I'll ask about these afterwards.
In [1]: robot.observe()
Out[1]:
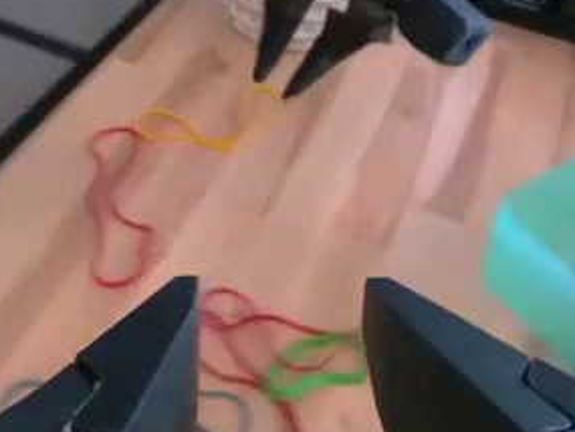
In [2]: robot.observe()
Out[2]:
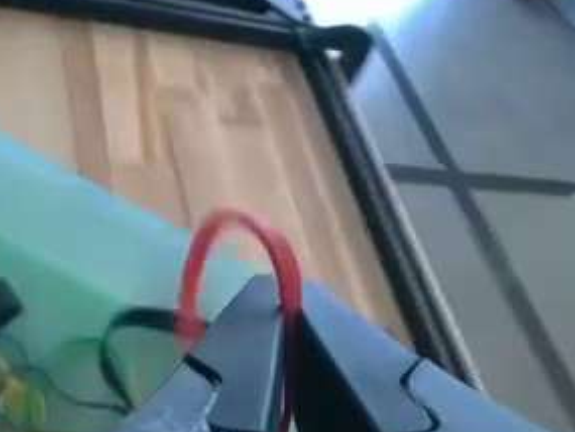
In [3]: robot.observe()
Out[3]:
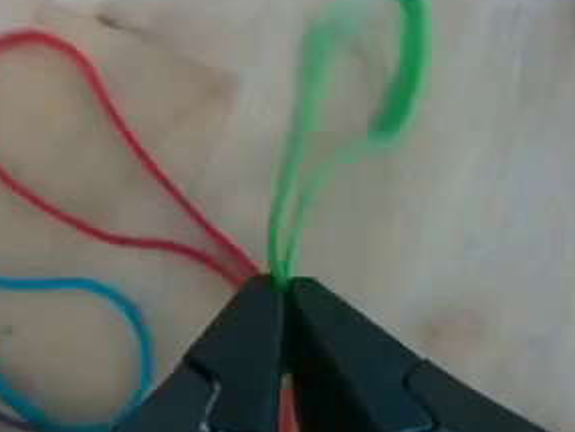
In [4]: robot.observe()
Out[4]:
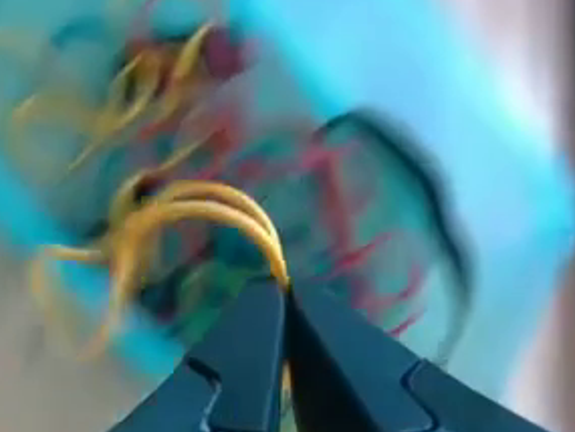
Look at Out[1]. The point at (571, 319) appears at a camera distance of 15 in.
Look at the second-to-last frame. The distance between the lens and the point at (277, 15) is 5 in.
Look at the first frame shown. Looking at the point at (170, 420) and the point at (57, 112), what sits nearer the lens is the point at (170, 420).
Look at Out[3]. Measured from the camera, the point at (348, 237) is 5 in away.
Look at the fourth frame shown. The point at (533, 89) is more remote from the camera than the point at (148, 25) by 6 in.
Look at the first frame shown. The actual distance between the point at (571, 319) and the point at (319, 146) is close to 8 in.
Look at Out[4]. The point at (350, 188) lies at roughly 12 in from the camera.
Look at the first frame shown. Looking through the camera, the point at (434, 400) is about 3 in away.
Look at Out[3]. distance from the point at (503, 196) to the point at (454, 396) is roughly 3 in
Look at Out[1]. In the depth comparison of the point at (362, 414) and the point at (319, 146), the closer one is the point at (362, 414).
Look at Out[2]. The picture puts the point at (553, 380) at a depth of 67 in.
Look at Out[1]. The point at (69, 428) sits 2 in from the camera.
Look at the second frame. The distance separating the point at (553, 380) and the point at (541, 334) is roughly 5 in.
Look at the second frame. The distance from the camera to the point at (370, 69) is 91 in.
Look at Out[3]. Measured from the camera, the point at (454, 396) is 3 in away.
